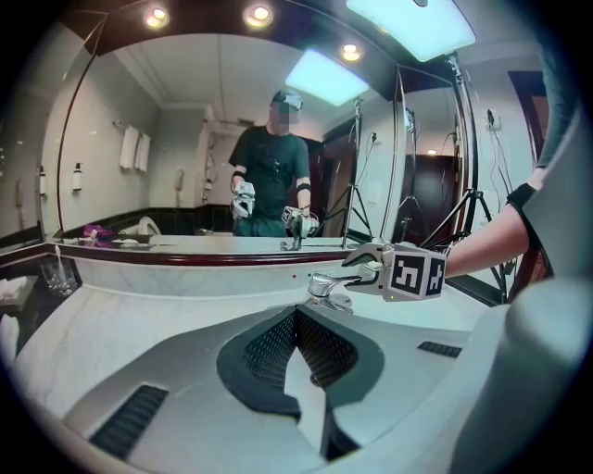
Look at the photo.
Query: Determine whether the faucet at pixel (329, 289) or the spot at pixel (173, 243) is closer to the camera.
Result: The faucet at pixel (329, 289)
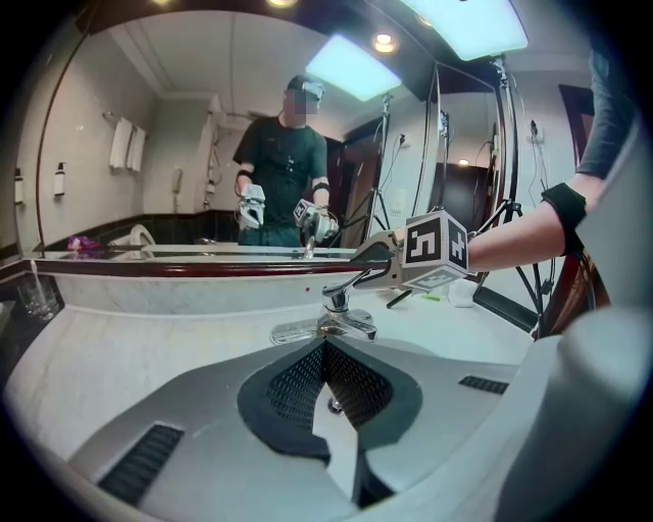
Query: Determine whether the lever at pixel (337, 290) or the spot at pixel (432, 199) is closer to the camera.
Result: The lever at pixel (337, 290)
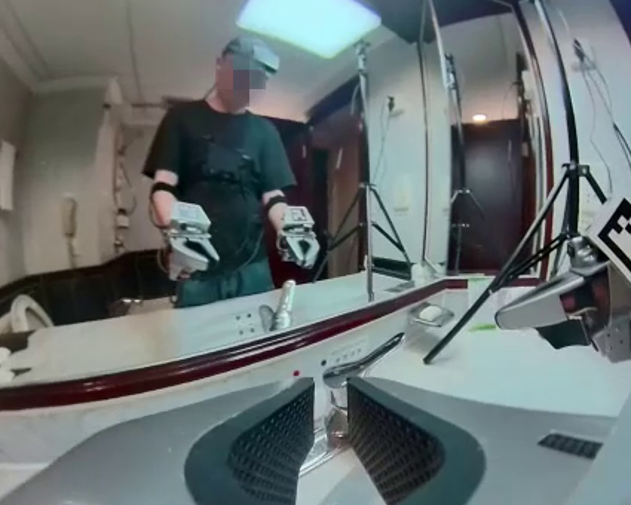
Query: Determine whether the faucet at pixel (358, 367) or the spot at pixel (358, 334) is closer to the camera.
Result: The faucet at pixel (358, 367)
